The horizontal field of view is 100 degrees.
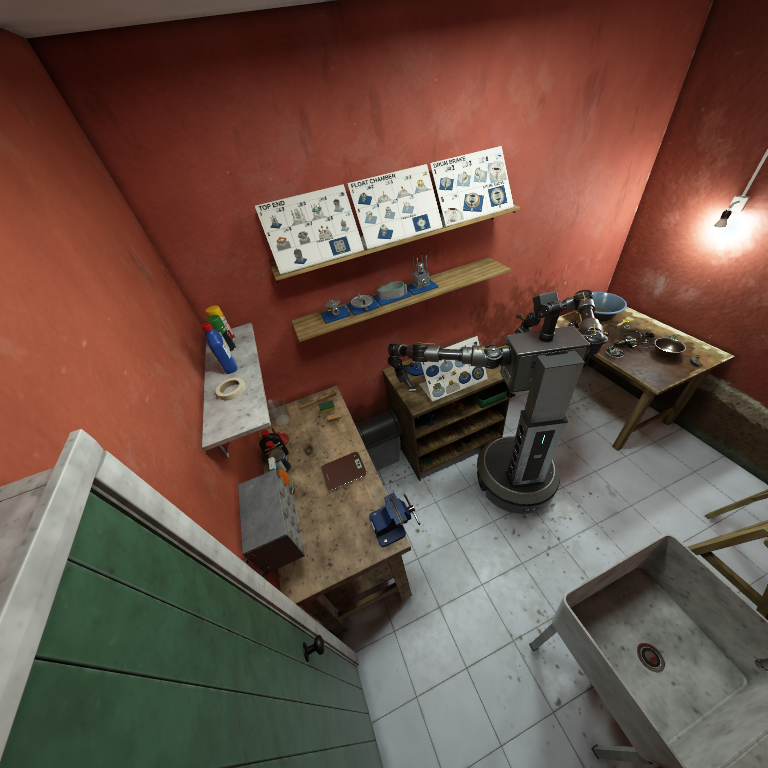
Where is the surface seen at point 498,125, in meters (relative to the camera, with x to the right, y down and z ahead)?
(0.598, -1.351, 1.670)

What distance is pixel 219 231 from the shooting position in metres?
1.48

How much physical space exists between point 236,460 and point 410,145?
171.7 centimetres

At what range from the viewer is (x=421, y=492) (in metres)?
2.50

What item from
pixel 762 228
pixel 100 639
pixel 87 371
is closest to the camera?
pixel 100 639

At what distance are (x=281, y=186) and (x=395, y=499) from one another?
5.007ft

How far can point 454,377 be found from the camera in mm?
2081

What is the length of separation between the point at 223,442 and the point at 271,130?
1.29 meters

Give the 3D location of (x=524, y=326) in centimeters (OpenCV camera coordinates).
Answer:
(94.1, -38.5, 214.0)

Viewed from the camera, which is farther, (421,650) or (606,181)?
(606,181)

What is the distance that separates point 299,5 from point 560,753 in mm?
3299

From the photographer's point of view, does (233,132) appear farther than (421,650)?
No

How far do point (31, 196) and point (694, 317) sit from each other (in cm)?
342.2

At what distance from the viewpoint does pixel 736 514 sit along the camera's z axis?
2.10 metres

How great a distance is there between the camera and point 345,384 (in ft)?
7.65

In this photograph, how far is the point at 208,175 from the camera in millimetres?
1350

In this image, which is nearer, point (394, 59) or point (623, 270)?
point (394, 59)

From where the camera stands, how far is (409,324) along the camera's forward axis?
2227 millimetres

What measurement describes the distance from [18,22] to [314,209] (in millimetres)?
925

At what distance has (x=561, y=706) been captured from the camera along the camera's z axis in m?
1.58

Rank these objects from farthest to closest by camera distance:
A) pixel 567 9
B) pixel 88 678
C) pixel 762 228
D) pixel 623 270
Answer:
pixel 623 270, pixel 762 228, pixel 567 9, pixel 88 678

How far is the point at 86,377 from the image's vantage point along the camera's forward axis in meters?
0.69

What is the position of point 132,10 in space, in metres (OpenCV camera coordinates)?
(-0.727, -1.080, 0.924)
